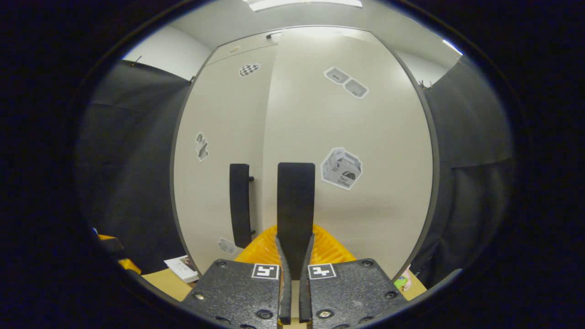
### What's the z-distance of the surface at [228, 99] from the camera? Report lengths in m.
Approximately 0.238 m.

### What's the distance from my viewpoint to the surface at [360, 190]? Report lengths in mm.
Approximately 148 mm.

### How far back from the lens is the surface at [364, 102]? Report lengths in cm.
Approximately 14.9 cm.

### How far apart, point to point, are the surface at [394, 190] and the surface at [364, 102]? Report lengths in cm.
Approximately 12.7 cm.

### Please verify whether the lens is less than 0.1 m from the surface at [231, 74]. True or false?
False.

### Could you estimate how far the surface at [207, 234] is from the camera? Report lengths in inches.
Approximately 9.4 in.

